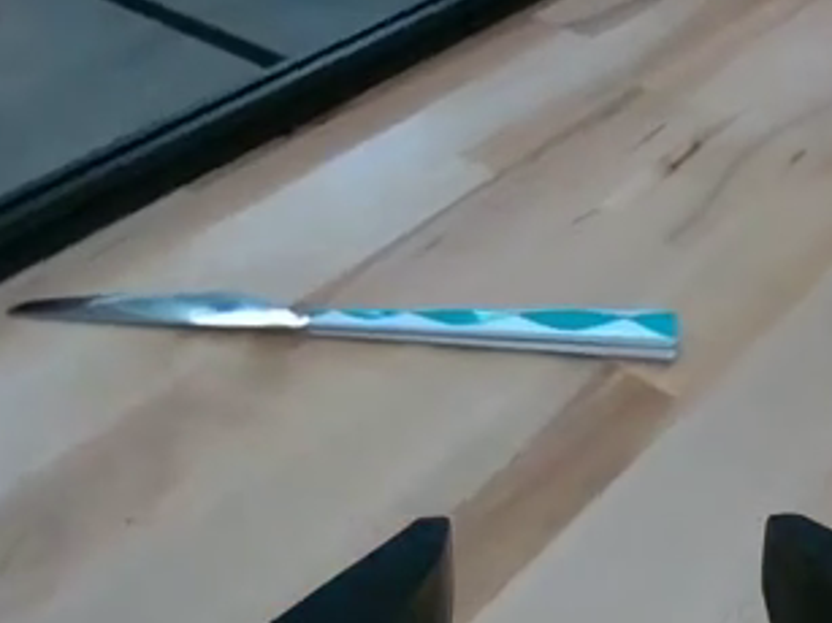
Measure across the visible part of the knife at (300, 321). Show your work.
Physical span ≈ 23.6 cm
Endpoints: (9, 311), (681, 336)
Span in the image = √((681 − 9)² + (336 − 311)²) = 672 px
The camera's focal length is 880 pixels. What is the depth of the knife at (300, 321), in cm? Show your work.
Depth = focal length × physical span / span in the image = 880 × 23.6 / 672 = 30.9 cm
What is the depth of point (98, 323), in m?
0.30
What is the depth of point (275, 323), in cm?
29.8
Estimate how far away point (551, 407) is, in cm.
26.9
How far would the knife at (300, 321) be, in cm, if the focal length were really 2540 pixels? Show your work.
Depth = focal length × physical span / span in the image = 2540 × 23.6 / 672 = 89.2 cm
